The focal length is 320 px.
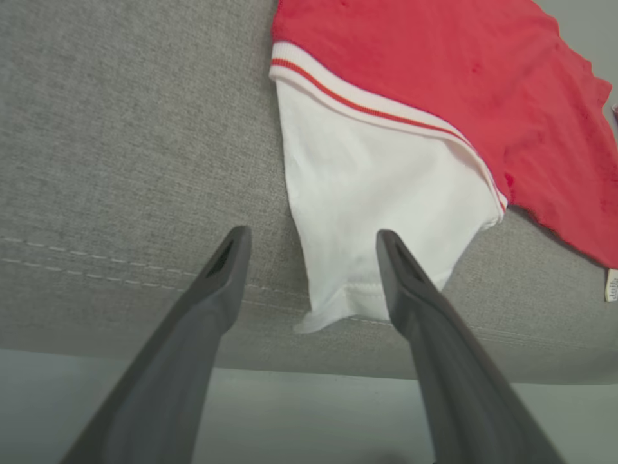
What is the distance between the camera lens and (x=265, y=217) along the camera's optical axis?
0.13m

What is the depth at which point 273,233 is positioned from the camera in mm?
133

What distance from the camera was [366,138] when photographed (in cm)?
14.4

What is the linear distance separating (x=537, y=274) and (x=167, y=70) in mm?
259

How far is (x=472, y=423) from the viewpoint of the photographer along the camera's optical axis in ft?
0.18

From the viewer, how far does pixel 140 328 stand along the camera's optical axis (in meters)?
0.13

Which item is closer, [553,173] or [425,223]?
[425,223]

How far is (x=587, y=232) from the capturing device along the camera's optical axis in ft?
0.84

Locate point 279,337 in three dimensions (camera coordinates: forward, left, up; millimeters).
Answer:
(154, 14, -51)

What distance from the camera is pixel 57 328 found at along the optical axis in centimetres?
12.0

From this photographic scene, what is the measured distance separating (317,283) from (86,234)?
8.4cm

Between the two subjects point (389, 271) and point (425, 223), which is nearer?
point (389, 271)

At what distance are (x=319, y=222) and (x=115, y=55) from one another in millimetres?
97

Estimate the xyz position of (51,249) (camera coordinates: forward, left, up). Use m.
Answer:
(0.101, 0.086, -0.006)

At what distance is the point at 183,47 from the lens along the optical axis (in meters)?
0.12

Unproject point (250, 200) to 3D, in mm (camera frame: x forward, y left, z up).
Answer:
(127, 23, 13)

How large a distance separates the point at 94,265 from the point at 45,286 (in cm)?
1.8

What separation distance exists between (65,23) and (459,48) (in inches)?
8.63

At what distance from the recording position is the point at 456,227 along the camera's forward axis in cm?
14.9

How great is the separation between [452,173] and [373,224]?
52mm

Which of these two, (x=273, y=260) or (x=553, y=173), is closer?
(x=273, y=260)

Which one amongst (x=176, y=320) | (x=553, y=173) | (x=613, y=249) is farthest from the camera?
(x=613, y=249)

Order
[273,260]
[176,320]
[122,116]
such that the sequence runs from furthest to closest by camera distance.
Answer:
[273,260], [122,116], [176,320]
